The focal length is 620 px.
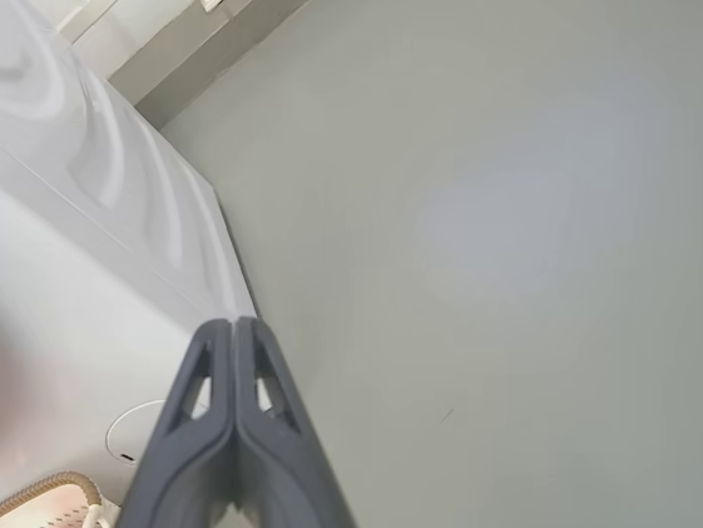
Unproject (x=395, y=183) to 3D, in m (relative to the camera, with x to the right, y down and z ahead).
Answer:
(0.045, -0.089, 0.701)

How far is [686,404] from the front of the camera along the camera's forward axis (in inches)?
17.47

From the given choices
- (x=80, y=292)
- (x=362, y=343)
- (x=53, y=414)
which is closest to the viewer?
(x=80, y=292)

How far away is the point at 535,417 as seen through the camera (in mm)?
484

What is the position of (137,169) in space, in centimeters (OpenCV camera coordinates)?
(-21.9, -9.7, 60.2)

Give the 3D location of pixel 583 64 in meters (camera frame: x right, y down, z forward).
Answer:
(0.224, -0.198, 0.660)

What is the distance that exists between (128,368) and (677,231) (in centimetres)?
43.4

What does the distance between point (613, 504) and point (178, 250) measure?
389 millimetres

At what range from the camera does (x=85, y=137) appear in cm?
52.9

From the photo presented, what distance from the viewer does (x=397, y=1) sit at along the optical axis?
0.912 meters

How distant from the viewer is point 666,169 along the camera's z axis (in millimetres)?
548

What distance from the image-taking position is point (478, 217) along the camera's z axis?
616 millimetres

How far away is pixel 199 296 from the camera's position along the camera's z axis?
54.8 centimetres

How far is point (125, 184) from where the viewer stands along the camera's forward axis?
55.2cm

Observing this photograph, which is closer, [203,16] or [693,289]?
[693,289]

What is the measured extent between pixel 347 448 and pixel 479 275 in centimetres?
19.0

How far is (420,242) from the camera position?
63.7 centimetres

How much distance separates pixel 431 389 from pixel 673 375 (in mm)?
167

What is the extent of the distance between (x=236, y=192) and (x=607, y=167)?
467mm

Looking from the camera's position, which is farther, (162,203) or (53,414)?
(162,203)

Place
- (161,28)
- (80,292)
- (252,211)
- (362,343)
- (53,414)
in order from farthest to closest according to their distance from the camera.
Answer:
1. (161,28)
2. (252,211)
3. (362,343)
4. (53,414)
5. (80,292)

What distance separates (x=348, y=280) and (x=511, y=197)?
0.173 metres

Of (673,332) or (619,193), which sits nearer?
(673,332)
